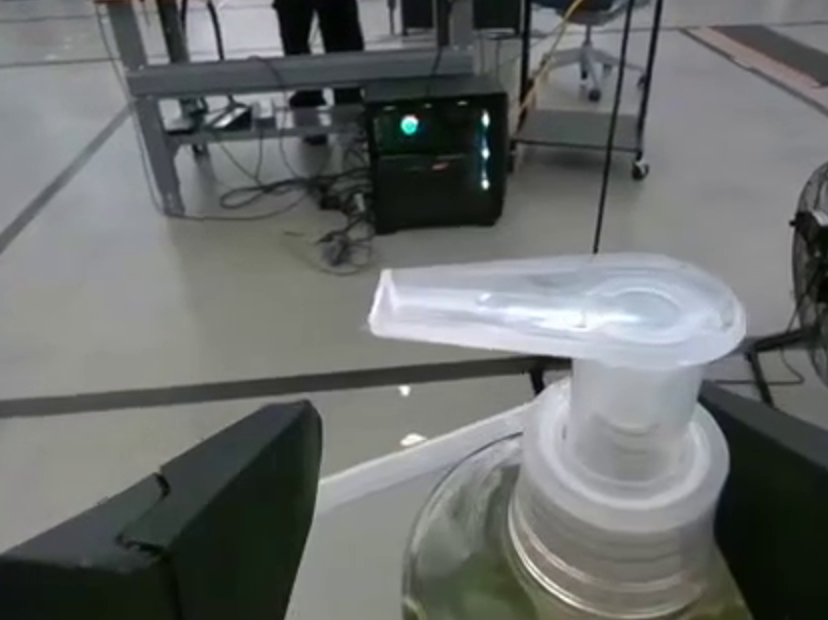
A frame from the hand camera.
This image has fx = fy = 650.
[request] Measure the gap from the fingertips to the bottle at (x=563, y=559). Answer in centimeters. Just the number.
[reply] 2.6
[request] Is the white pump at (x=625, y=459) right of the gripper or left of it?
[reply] right
